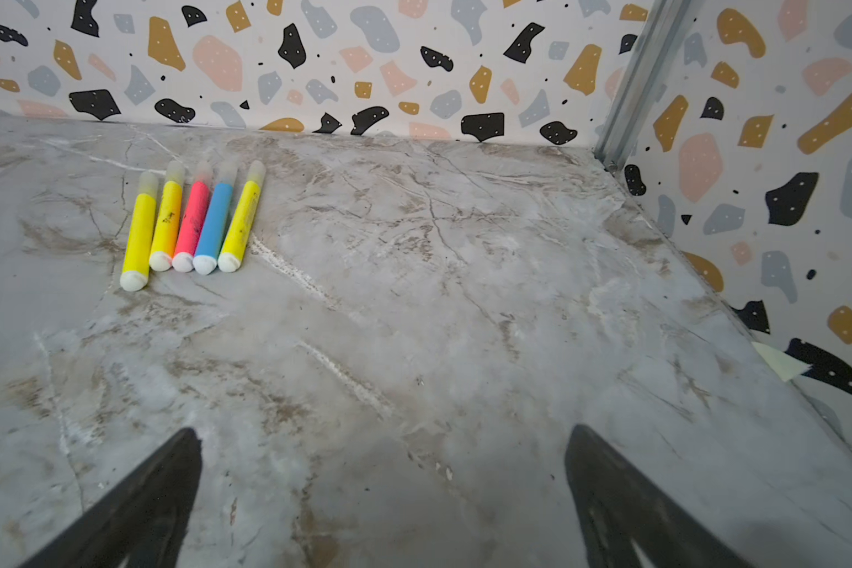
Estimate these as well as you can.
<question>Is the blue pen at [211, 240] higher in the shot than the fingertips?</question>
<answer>yes</answer>
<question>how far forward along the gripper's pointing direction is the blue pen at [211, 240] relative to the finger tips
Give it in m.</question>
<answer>0.182</answer>
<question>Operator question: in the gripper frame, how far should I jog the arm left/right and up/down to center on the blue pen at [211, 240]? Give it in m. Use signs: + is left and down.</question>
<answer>+0.125, +0.040</answer>
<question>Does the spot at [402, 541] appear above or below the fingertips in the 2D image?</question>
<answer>below</answer>
